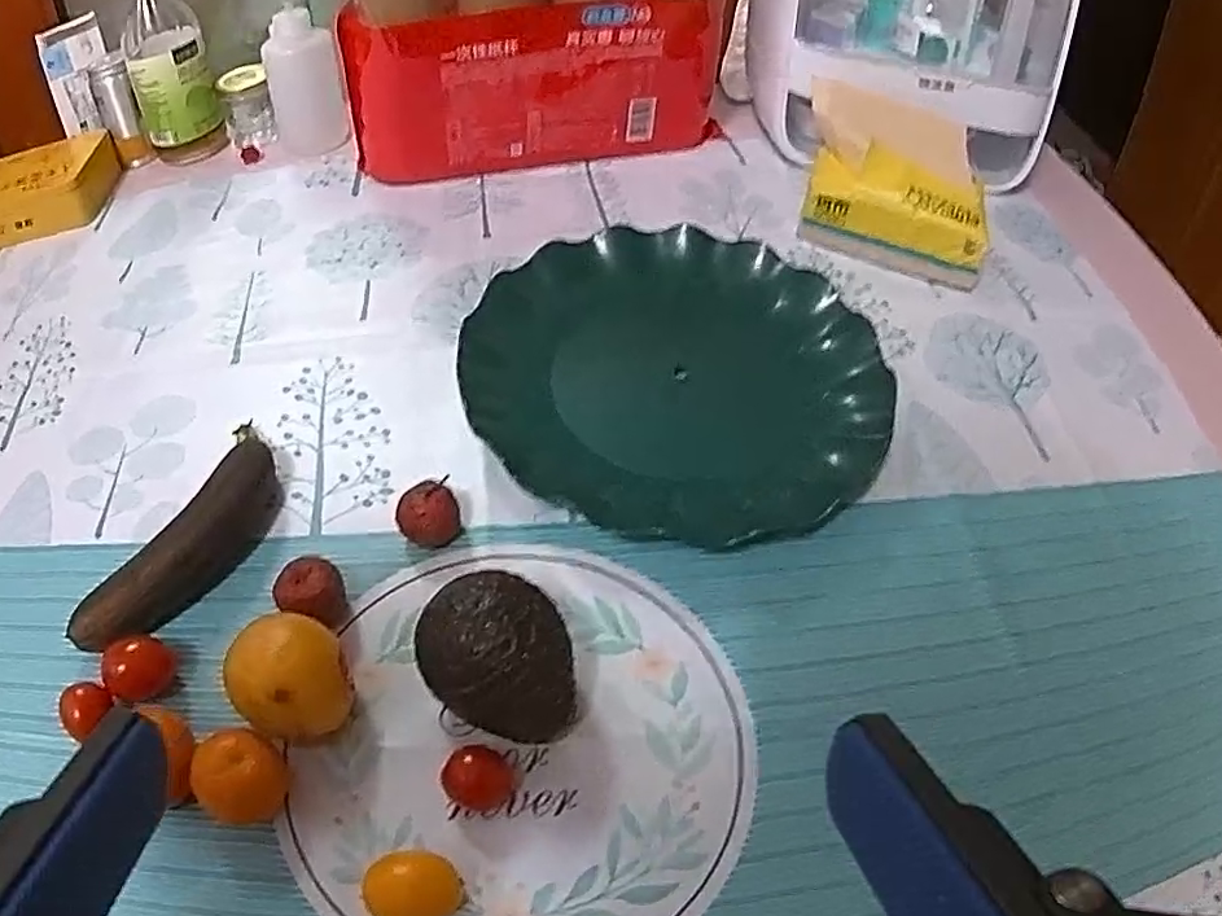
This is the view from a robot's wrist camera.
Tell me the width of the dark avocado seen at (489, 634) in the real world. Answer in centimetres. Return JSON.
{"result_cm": 5.9}
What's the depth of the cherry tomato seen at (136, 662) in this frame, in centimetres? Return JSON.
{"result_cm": 31.6}
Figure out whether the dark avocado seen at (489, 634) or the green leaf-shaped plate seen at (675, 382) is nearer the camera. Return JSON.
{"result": "dark avocado"}
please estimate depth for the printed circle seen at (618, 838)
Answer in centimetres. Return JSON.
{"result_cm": 28.7}
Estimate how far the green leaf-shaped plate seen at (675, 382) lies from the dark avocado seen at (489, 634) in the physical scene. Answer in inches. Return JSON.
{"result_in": 7.9}
